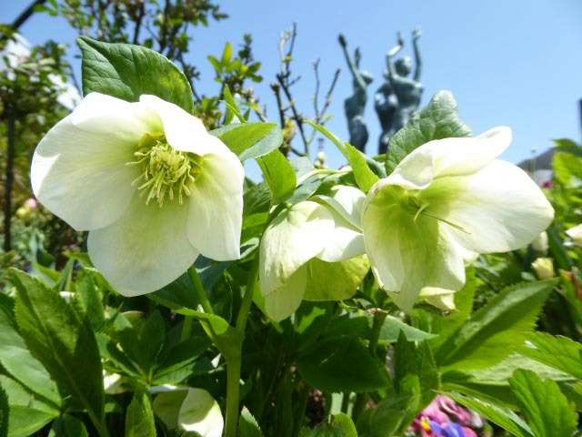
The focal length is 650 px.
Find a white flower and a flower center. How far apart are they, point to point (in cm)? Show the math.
White flower: at (142, 189), depth ≈ 22.0 cm
Flower center: at (164, 169), depth ≈ 21.3 cm
Gap across the image ≈ 1.1 cm
Depth gap = 22.0 − 21.3 = 0.7 cm
Distance = √(gap across the image² + depth gap²) = √(1.1² + 0.7²) = 1.3 cm
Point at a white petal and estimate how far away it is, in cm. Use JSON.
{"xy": [491, 208], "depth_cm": 20.6}
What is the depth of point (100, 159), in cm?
21.2
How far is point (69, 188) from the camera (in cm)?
20.2
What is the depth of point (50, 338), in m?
0.210
